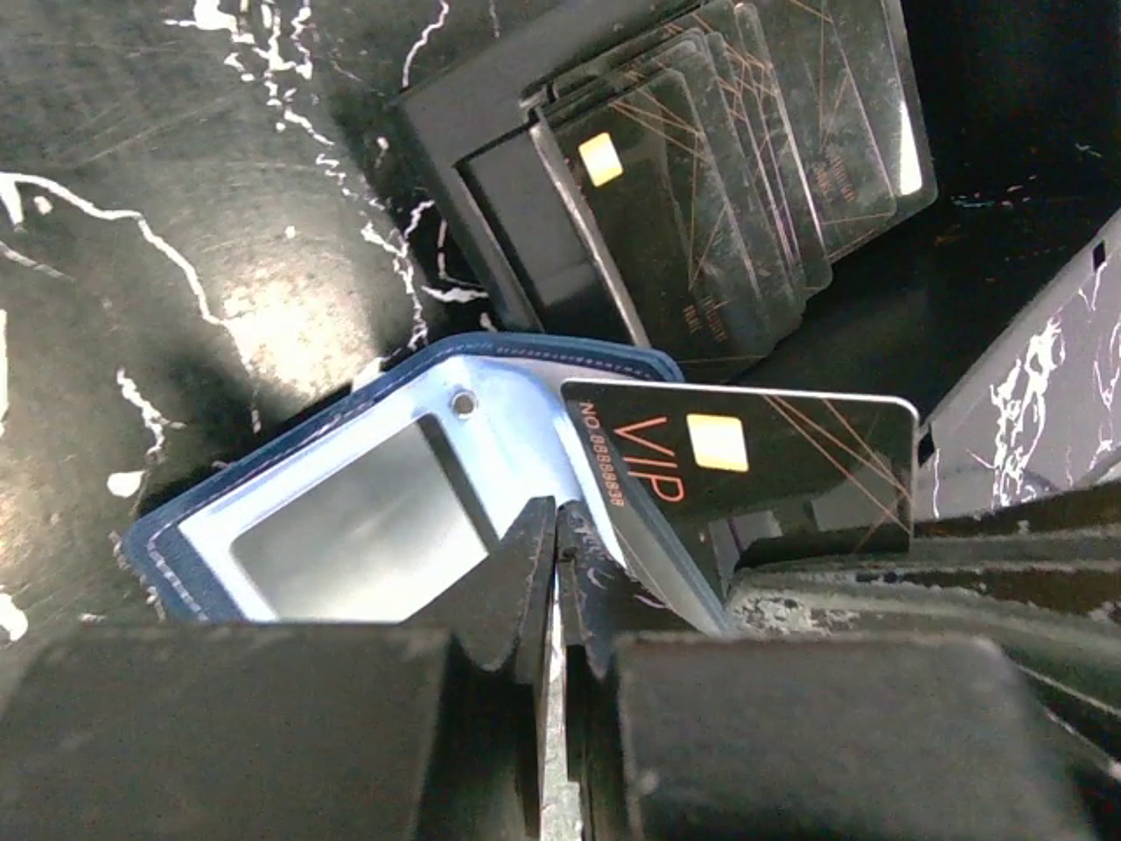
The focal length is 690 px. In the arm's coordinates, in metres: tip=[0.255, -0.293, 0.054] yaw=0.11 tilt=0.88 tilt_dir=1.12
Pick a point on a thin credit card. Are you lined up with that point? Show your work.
Thin credit card: at (757, 473)
Spot straight below the gripper: (496, 488)
Gap right in the picture ≈ 0.005 m
Gap up in the picture ≈ 0.019 m
Picture right, in the arm's axes = (cos(yaw), sin(yaw)) = (cos(0.11), sin(0.11)) = (0.994, 0.110)
Picture up, in the arm's axes = (-sin(yaw), cos(yaw)) = (-0.110, 0.994)
Move = gap right × picture right + gap up × picture up = 0.005 × (0.994, 0.110) + 0.019 × (-0.110, 0.994) = (0.003, 0.019) m
Target = tip + move = (0.255, -0.293) + (0.003, 0.019) = (0.258, -0.274) m
Length of the move = √(0.003² + 0.019²) = 0.019 m
Lined up (within 0.02 m)? 0.019 < 0.02, so yes
